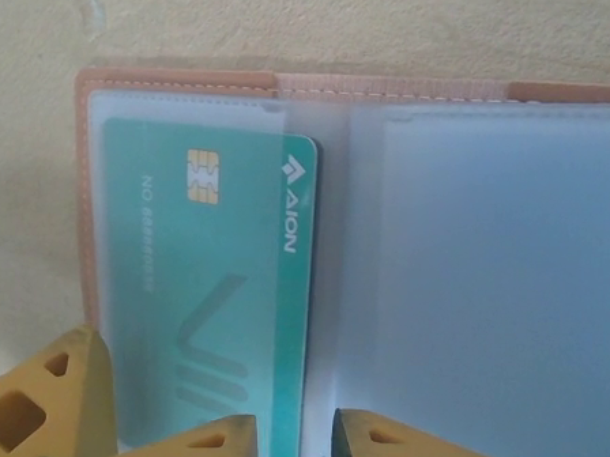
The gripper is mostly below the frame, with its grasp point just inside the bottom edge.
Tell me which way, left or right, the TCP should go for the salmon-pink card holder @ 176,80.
left
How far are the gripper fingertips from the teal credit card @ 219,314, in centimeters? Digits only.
3.5
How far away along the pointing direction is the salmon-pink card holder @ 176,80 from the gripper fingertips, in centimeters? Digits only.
5.7
